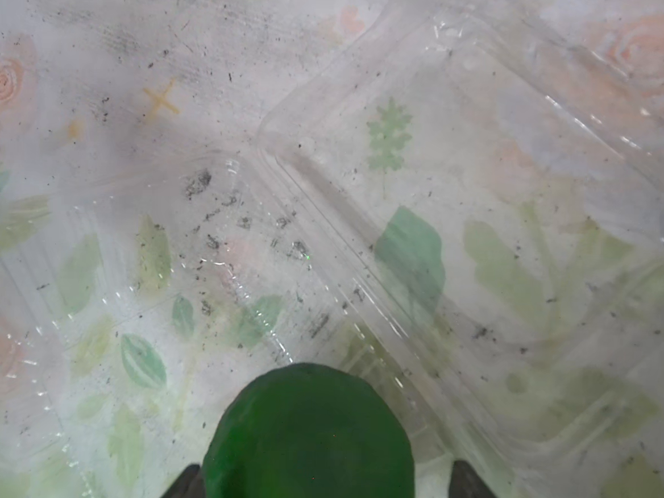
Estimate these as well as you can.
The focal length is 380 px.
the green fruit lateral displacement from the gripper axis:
Left 0.2 inches
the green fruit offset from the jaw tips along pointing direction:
0.5 inches
